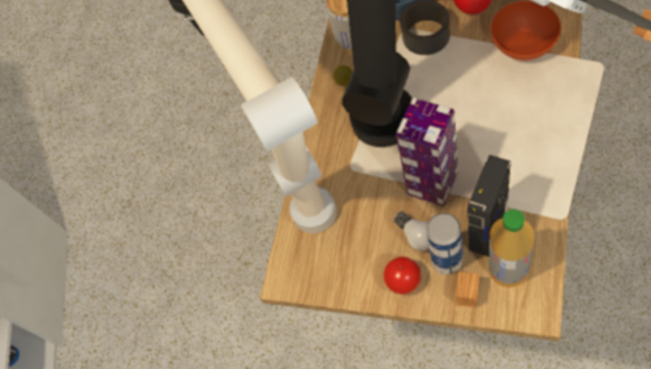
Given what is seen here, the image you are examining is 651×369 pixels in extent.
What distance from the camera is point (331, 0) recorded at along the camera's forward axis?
1374 mm

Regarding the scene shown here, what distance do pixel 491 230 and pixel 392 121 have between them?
32.6cm

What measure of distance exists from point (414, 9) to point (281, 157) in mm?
597

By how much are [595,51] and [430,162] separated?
1.32 metres

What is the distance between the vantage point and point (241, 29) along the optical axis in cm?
93.5

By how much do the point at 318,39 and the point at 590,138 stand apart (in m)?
0.93

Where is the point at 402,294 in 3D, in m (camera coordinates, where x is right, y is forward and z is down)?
(0.126, 1.168, 0.177)

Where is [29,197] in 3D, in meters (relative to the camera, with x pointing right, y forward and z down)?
(-0.924, 2.349, 0.043)

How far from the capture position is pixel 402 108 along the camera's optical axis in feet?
4.34

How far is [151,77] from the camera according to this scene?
248.6cm

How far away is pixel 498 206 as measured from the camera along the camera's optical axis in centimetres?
110.2

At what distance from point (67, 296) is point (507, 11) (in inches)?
58.87

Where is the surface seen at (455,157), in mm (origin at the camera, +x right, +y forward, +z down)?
(218, 1213, -46)

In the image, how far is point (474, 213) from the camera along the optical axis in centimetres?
107.0

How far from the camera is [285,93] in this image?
80.8 centimetres

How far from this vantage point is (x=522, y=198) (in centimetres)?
123.2

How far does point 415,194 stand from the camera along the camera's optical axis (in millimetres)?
1260
